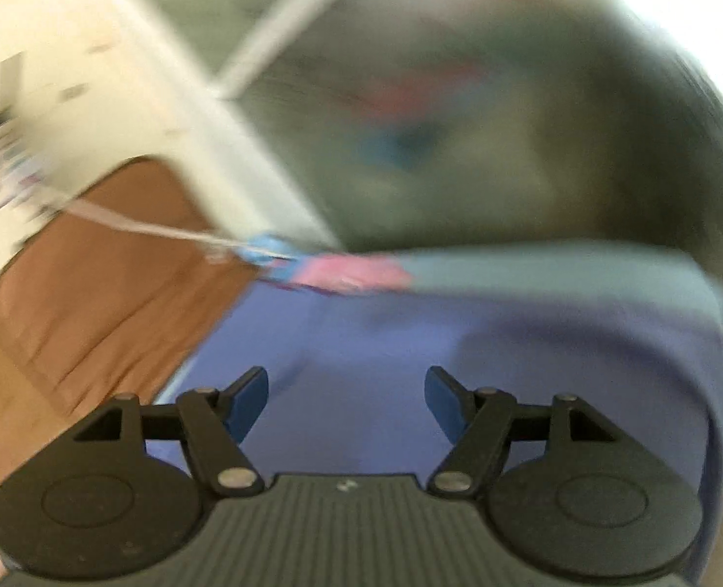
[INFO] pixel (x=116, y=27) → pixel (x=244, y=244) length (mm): 456
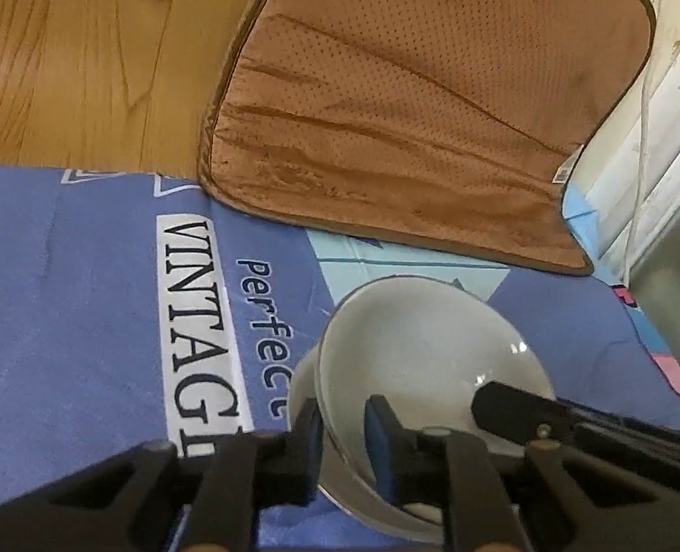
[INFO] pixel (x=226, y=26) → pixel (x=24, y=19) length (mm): 149
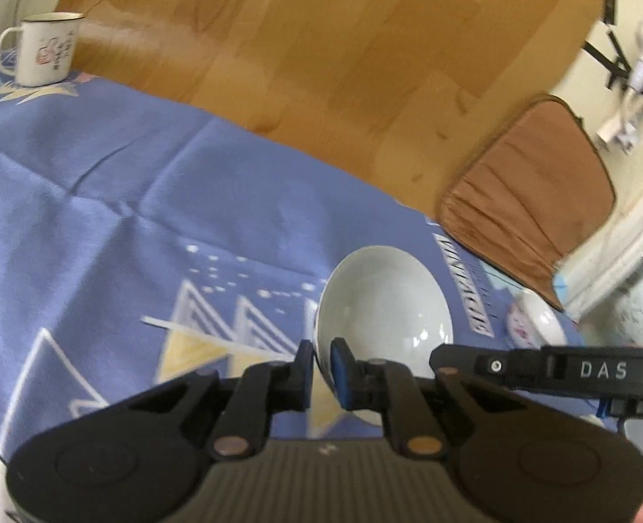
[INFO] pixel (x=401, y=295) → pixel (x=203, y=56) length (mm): 410
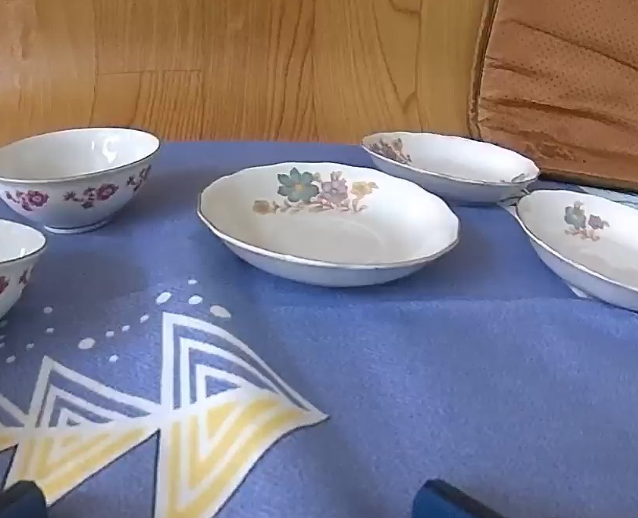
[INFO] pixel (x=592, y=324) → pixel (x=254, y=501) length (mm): 168
